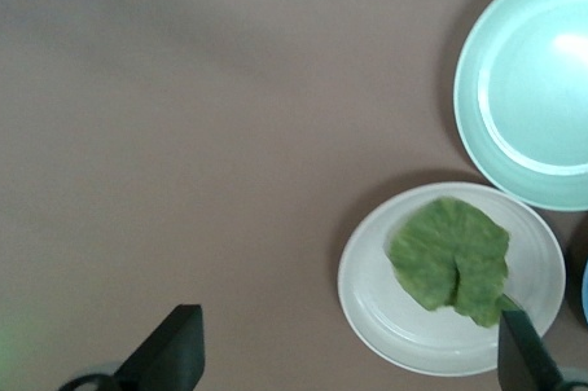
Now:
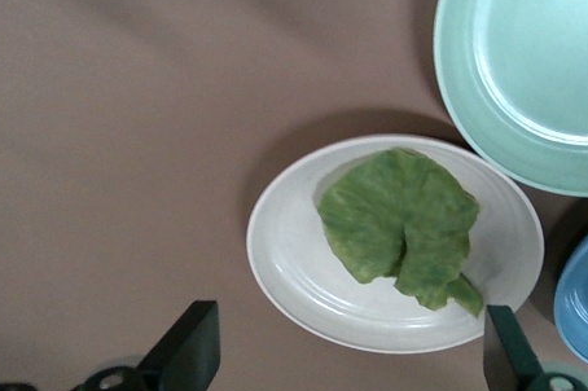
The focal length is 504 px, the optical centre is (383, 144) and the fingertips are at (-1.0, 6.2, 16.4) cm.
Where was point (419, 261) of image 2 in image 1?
[471, 283]
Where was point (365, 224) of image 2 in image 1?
[425, 262]
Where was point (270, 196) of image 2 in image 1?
[353, 247]
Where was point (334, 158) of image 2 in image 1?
[396, 211]
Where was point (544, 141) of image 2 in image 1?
[544, 175]
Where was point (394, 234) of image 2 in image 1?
[448, 266]
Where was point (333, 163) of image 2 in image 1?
[395, 215]
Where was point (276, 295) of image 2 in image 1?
[368, 338]
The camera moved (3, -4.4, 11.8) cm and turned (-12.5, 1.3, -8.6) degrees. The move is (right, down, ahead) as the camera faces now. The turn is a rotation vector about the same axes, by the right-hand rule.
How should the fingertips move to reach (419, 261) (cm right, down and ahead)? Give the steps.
In image 1: (471, 283)
Lens distortion: small
Corrected for the turn = (471, 283) rotated by (12.5, -1.3, 8.6) degrees = (443, 180)
Parallax in y = 180 - 261 = -81 px
Pixels from centre = 180 - 144 = 36 px
Depth = (focal length * move down - pixels from centre * move ahead) / parallax = (504 * (-4.4) - 36 * 11.8) / (-81) = (-2217.6 - 424.8) / (-81) = -2642.4 / (-81) = 32.6 cm
Right of the camera = (x - centre x) * depth / focal length = (419 - 383) * 32.6 / 504 = 2.3 cm
Down from the camera = (y - centre y) * depth / focal length = (261 - 144) * 32.6 / 504 = 7.6 cm
Offset = (right, down, depth) - fingertips = (2.3, 7.6, 32.6) - (-1.0, 6.2, 16.4) = (3.3, 1.4, 16.2) cm
Between the fingers? no
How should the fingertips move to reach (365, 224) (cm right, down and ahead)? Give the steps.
In image 1: (425, 262)
Lens distortion: small
Corrected for the turn = (425, 262) rotated by (12.5, -1.3, 8.6) degrees = (403, 154)
Parallax in y = 154 - 224 = -70 px
Pixels from centre = 154 - 144 = 10 px
Depth = (focal length * move down - pixels from centre * move ahead) / parallax = (504 * (-4.4) - 10 * 11.8) / (-70) = (-2217.6 - 118) / (-70) = -2335.6 / (-70) = 33.4 cm
Right of the camera = (x - centre x) * depth / focal length = (365 - 383) * 33.4 / 504 = -1.2 cm
Down from the camera = (y - centre y) * depth / focal length = (224 - 144) * 33.4 / 504 = 5.3 cm
Offset = (right, down, depth) - fingertips = (-1.2, 5.3, 33.4) - (-1.0, 6.2, 16.4) = (-0.2, -0.9, 17.0) cm
Between the fingers? no
